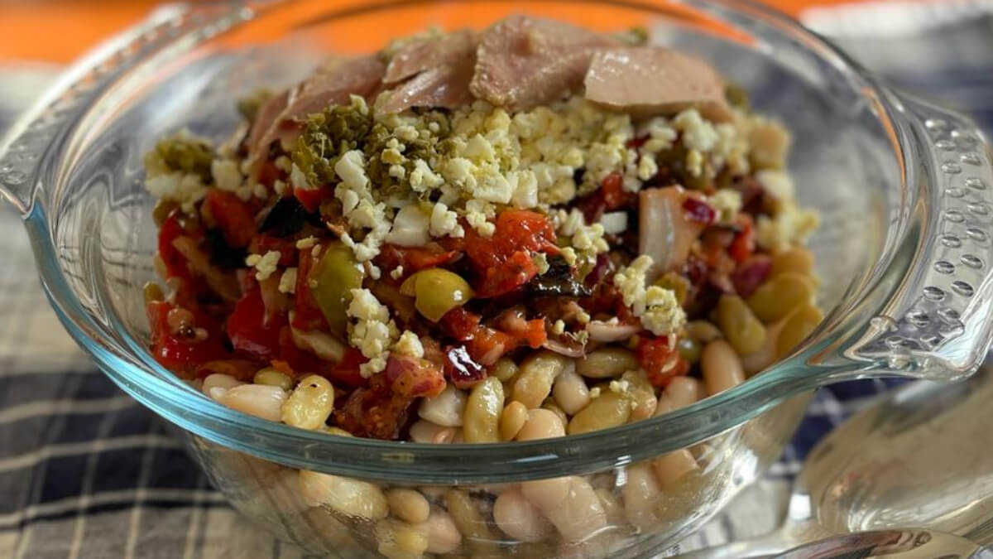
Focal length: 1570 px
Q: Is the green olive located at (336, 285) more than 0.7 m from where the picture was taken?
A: No.
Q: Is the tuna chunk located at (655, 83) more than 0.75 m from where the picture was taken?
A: No.
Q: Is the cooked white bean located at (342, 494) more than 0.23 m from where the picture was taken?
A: Yes.
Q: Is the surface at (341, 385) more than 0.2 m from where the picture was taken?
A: Yes.
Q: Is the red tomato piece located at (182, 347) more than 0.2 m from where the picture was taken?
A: Yes.
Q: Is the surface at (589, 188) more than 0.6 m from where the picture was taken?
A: No.
